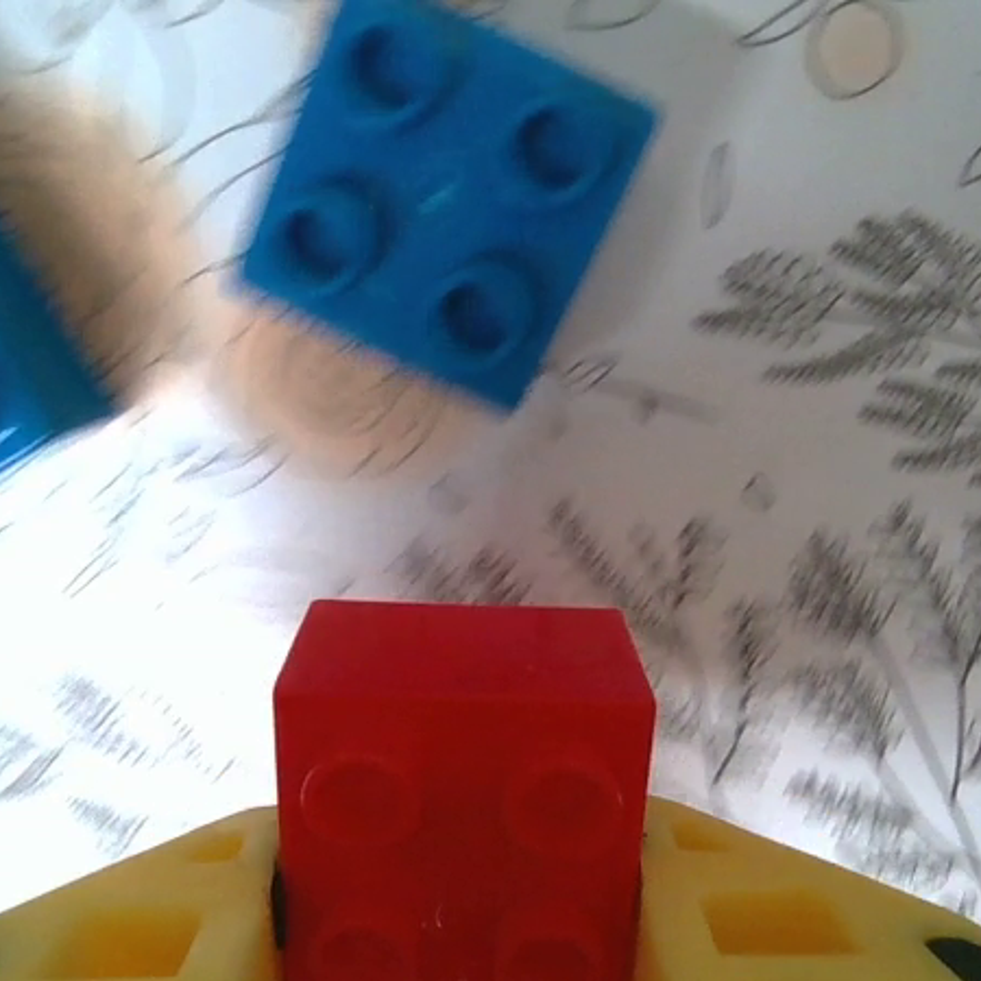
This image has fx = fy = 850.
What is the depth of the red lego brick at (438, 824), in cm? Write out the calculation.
Actual span ≈ 3.3 cm
Edge pixels: (280, 824), (642, 824)
Span in pixels = 642 − 280 = 362 px
Distance = focal length × actual span / span in pixels = 850 × 3.3 / 362 = 7.7 cm
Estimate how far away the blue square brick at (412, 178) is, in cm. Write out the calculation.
Actual span ≈ 3.0 cm
Edge pixels: (297, 123), (587, 263)
Span in pixels = √((587 − 297)² + (263 − 123)²) = 322 px
Distance = focal length × actual span / span in pixels = 850 × 3.0 / 322 = 7.9 cm
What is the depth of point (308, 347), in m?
0.104
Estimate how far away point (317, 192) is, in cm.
7.9
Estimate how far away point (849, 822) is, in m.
0.115
